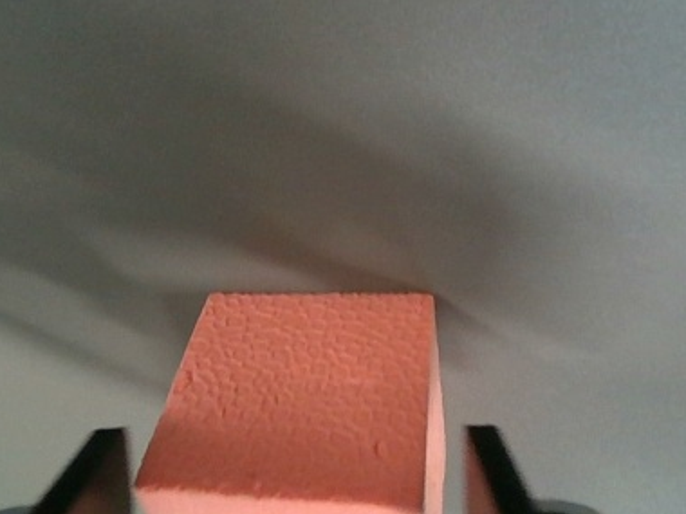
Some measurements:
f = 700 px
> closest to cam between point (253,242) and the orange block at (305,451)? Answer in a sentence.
The orange block at (305,451) is nearer the lens.
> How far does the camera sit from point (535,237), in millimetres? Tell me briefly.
Maybe 157 millimetres.
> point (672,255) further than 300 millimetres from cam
No.
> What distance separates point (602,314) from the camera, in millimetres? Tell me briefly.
Roughly 168 millimetres from the viewpoint.
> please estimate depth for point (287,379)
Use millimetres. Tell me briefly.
Estimated at 157 millimetres.
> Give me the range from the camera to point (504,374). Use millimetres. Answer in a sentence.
The camera is 185 millimetres from point (504,374).
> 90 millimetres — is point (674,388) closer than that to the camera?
No.
